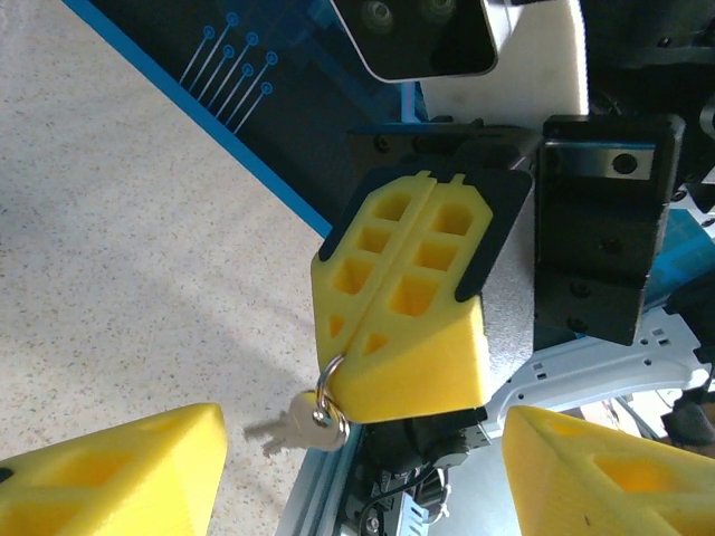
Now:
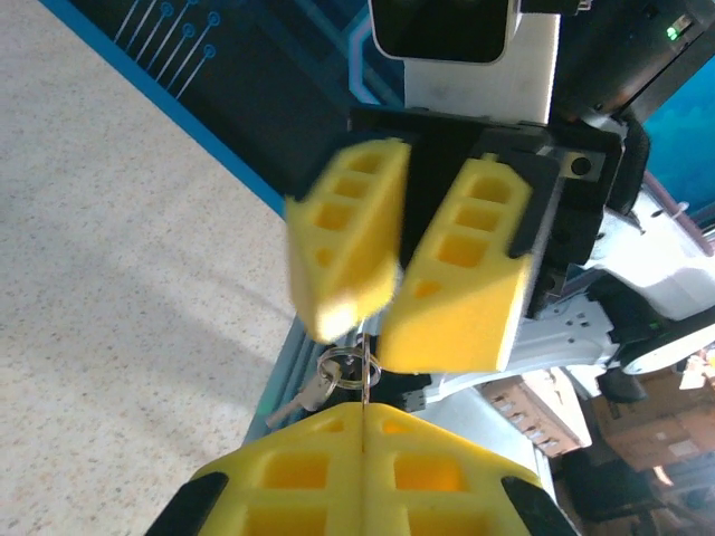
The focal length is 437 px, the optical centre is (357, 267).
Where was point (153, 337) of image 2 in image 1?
[212, 366]
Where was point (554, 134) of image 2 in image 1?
moved
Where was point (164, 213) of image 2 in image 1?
[223, 244]
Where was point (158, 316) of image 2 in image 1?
[216, 345]
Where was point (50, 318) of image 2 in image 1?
[119, 346]
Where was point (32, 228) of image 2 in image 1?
[105, 258]
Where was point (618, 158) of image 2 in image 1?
moved
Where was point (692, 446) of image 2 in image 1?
out of view
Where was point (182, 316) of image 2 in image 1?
[239, 345]
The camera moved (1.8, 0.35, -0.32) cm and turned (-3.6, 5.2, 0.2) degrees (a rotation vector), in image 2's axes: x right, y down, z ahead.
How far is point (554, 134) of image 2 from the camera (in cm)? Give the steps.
In image 1: it moved, so can't triangulate
Depth ≈ 14.7 cm
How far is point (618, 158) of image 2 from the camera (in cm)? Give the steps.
In image 1: it moved, so can't triangulate
Depth ≈ 14.0 cm
